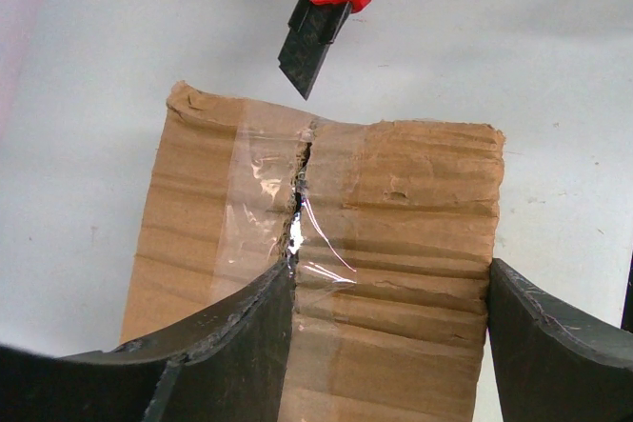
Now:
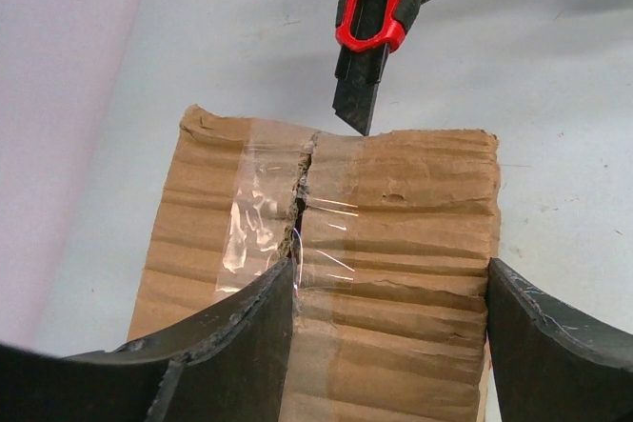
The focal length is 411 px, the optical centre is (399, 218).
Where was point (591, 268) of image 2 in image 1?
[570, 263]
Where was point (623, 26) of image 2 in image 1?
[632, 14]
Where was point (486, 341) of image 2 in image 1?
moved
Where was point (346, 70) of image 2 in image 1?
moved
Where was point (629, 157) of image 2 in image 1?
[620, 157]
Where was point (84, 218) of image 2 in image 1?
[11, 154]
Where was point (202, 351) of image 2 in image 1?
on the gripper
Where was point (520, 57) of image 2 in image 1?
[523, 33]
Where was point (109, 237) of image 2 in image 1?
[47, 180]
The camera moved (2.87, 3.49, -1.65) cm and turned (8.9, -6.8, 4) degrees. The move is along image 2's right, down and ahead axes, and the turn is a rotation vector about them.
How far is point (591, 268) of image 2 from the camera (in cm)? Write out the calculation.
Match in image 1: (570, 263)
Lens distortion: small
Without the rotation = (570, 263) rotated by (-8.9, 6.8, -4) degrees = (642, 319)
Shift in x = 642 - 591 = 51 px
Pixels from centre = 642 - 399 = 243 px
Depth = (focal length * move right - pixels from centre * move ahead) / shift = (411 * 2.87 - 243 * (-1.65)) / 51 = (1179.57 - (-400.95)) / 51 = 1580.52 / 51 = 31.0 cm
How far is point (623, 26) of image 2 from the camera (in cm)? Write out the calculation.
Match in image 1: (632, 14)
Lens distortion: small
Without the rotation = (632, 14) rotated by (-8.9, 6.8, -4) degrees = (669, 60)
Shift in x = 669 - 623 = 46 px
Pixels from centre = 669 - 399 = 270 px
Depth = (focal length * move right - pixels from centre * move ahead) / shift = (411 * 2.87 - 270 * (-1.65)) / 46 = (1179.57 - (-445.5)) / 46 = 1625.07 / 46 = 35.3 cm
